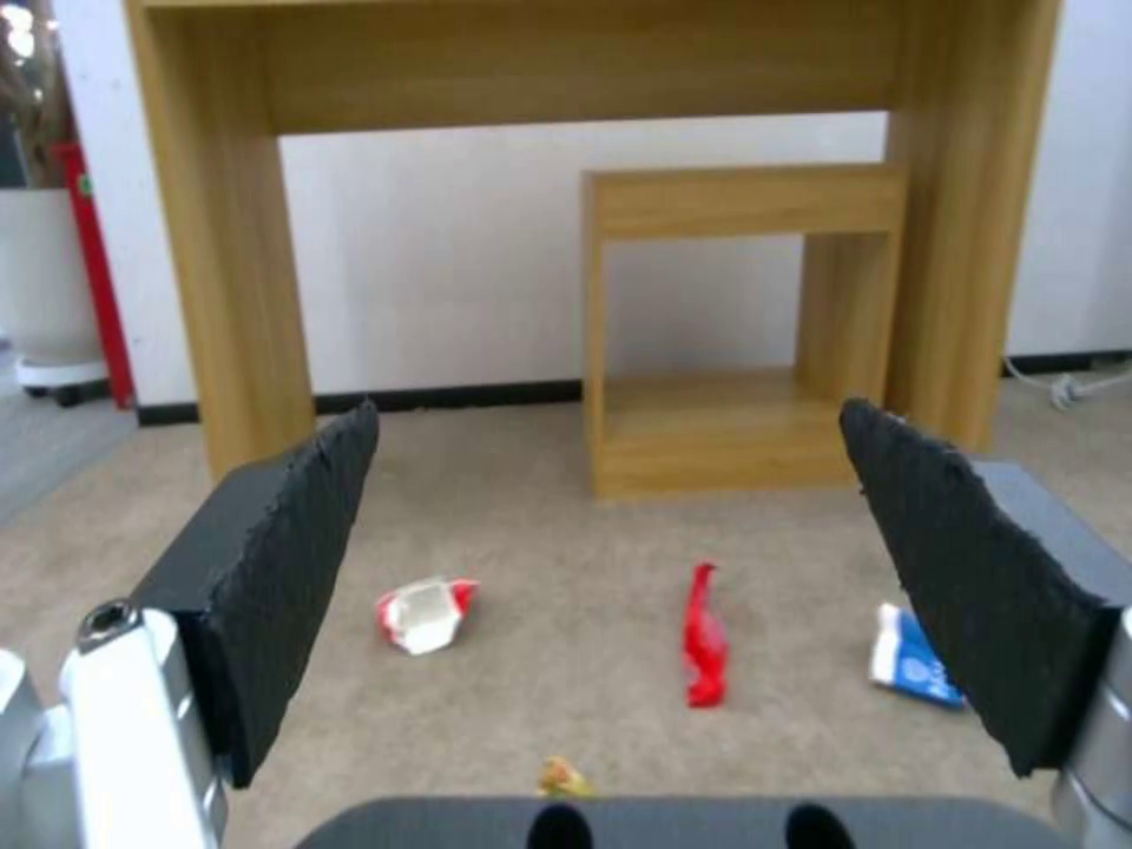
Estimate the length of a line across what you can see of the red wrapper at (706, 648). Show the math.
Actual span ≈ 19.7 cm
Opposite edges: (706, 563), (706, 706)
Span in pixels = 706 - 563 = 143 px
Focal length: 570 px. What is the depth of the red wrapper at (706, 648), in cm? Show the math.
Depth = focal length * actual span / span in pixels = 570 * 19.7 / 143 = 78.5 cm
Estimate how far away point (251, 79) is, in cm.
105.1
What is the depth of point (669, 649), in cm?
79.0
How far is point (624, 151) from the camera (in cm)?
144.8
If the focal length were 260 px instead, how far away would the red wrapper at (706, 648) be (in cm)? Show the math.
Depth = focal length * actual span / span in pixels = 260 * 19.7 / 143 = 35.8 cm
